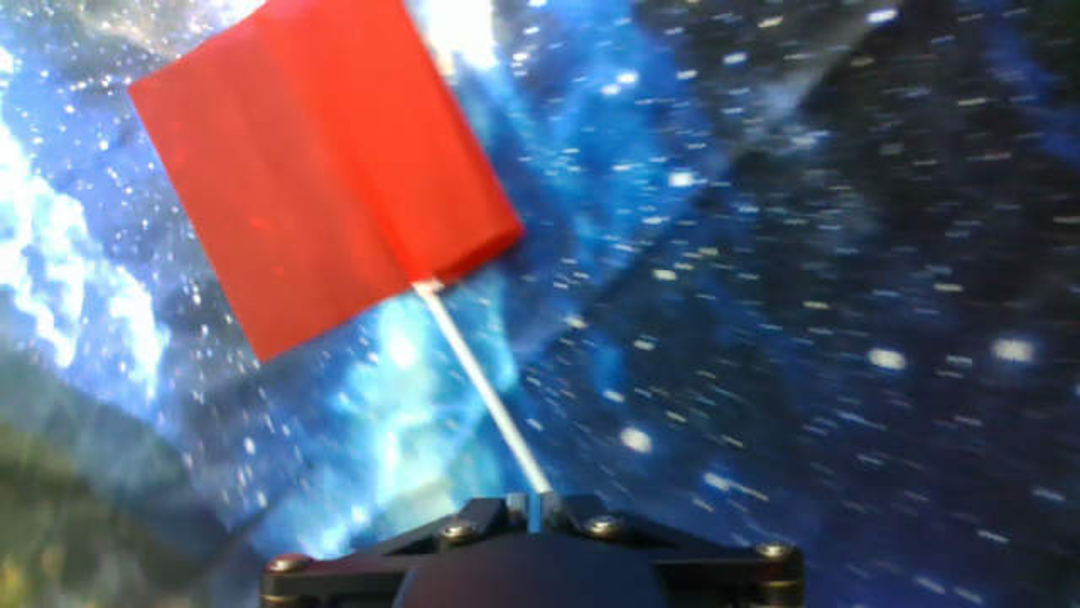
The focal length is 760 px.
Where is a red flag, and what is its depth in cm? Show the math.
Position in the image: (331, 174)
Edge pixels: (194, 224), (451, 96)
Size in pixels = sqrt((451 - 194)^2 + (224 - 96)^2) = 287 px
Actual size ≈ 13.2 cm
Depth = focal length * actual size / size in pixels = 760 * 13.2 / 287 = 35.0 cm
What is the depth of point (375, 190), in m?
0.338
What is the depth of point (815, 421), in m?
0.335
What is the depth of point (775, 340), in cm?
33.7
